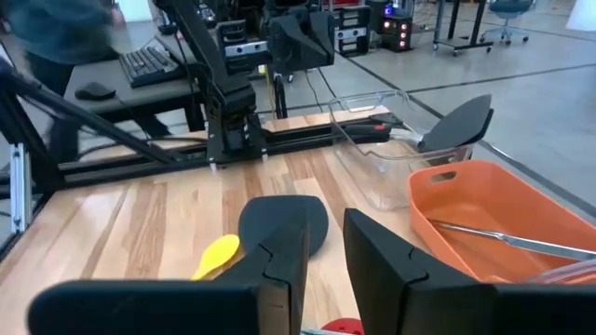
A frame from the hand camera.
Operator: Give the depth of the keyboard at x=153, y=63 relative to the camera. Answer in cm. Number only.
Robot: 99.9
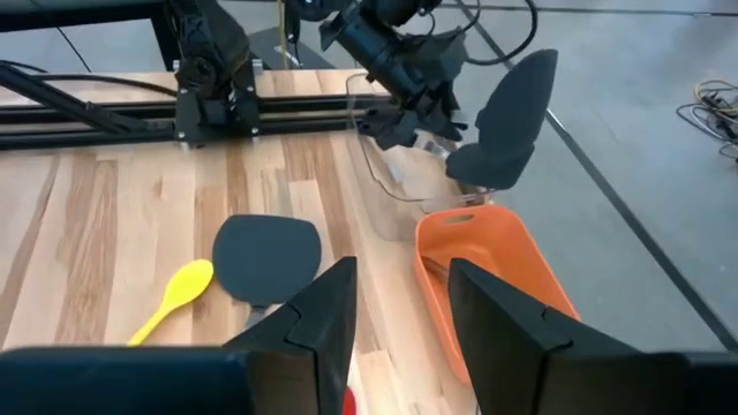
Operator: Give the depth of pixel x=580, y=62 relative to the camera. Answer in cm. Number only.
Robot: 278.8
